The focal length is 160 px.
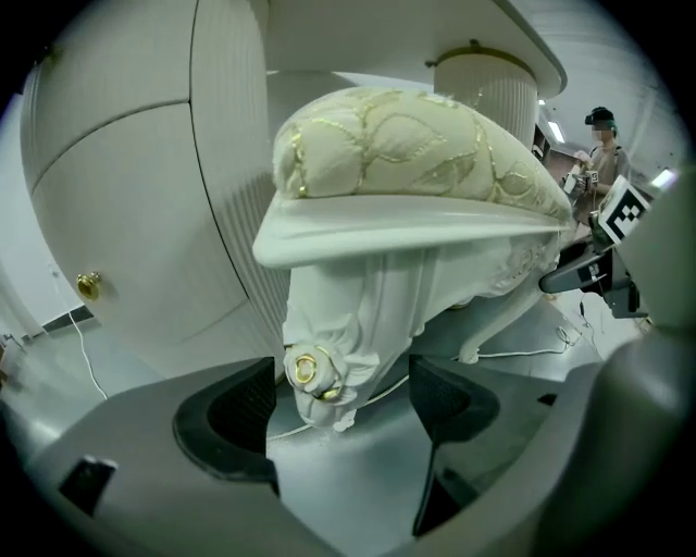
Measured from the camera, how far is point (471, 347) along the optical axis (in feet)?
1.069
